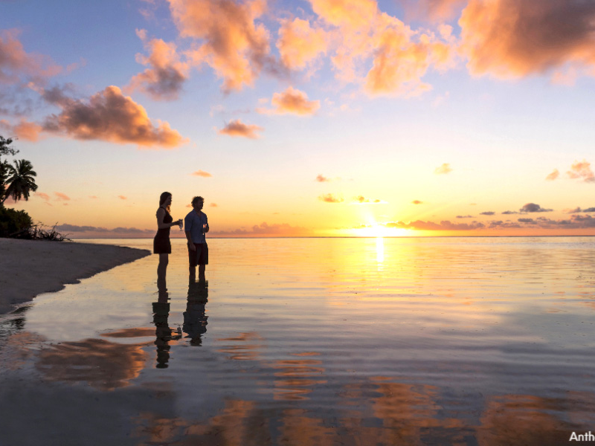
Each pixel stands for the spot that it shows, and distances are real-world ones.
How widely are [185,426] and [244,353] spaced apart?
2280mm

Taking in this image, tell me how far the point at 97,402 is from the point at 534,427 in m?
3.71

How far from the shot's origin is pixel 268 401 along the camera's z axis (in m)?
3.95

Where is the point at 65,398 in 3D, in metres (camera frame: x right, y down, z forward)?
(-2.16, 1.64, 3.91)

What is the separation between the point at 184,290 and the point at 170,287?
1061 mm

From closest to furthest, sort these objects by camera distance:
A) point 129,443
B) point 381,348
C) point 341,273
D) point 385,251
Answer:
point 129,443 → point 381,348 → point 341,273 → point 385,251

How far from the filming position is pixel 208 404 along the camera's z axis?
12.5ft

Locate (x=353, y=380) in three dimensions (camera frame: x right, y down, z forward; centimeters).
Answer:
(59, 167, 460)

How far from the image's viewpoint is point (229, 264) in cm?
2575

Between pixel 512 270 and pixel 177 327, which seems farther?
pixel 512 270

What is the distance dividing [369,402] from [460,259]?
28.9 metres

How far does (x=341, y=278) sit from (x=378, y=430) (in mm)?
13647

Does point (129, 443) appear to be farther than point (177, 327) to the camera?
No

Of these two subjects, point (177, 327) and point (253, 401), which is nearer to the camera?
point (253, 401)

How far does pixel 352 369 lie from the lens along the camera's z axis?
4991 mm

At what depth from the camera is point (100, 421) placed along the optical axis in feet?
11.3

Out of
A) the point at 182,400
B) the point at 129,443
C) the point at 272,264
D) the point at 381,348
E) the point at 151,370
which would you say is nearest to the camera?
the point at 129,443

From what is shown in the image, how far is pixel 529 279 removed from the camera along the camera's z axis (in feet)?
54.0

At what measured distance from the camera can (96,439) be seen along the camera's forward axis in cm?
316

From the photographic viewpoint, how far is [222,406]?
3.78 m

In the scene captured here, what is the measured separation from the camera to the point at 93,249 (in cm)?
3433

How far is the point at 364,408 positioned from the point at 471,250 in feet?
176

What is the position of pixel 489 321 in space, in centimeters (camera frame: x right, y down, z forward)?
(356, 183, 821)
